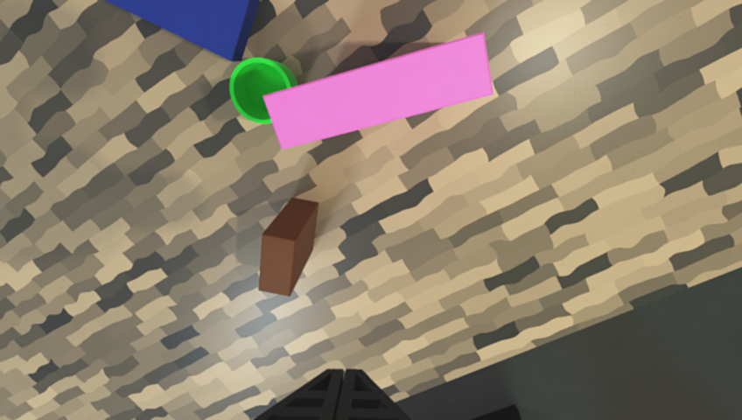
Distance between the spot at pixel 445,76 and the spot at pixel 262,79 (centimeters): 21.3
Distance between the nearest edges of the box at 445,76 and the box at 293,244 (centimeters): 9.4
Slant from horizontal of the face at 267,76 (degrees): 0
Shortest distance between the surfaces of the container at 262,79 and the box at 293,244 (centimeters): 7.6
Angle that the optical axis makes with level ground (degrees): 68
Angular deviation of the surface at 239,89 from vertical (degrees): 4
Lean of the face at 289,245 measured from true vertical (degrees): 89
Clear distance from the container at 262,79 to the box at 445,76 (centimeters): 2.6
